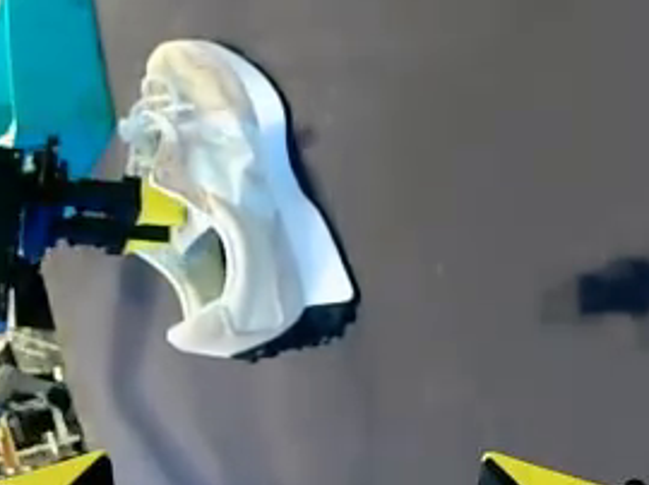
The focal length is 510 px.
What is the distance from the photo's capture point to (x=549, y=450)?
0.256m

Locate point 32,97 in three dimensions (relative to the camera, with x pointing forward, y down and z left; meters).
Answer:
(0.551, -0.193, 0.369)

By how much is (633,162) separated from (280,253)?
221 mm

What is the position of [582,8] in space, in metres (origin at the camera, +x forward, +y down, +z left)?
(0.217, -0.123, -0.134)

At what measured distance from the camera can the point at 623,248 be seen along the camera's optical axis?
0.726 feet

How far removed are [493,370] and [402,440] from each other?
0.095 meters

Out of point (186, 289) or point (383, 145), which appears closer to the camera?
point (383, 145)

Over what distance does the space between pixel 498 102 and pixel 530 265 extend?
91 millimetres

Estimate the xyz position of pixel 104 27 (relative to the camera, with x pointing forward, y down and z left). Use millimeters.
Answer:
(629, -314, 309)

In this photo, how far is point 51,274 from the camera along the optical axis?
37.28 inches

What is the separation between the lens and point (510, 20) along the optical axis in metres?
0.248

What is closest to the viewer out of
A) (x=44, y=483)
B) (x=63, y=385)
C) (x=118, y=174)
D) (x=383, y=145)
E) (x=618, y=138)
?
(x=44, y=483)

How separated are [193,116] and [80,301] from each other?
0.600 meters

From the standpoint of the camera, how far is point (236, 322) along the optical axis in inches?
12.04

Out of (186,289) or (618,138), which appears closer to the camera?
(618,138)

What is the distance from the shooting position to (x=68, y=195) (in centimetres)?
28.8

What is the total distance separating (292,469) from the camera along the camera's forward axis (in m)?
0.433

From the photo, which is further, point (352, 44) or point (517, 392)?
point (352, 44)

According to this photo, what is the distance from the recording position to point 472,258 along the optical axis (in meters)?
0.286

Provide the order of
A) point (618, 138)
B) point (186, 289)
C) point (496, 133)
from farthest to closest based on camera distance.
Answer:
1. point (186, 289)
2. point (496, 133)
3. point (618, 138)

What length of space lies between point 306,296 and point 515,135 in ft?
0.558

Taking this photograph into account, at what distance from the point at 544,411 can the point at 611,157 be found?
5.69 inches

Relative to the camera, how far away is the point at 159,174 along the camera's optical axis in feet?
1.087
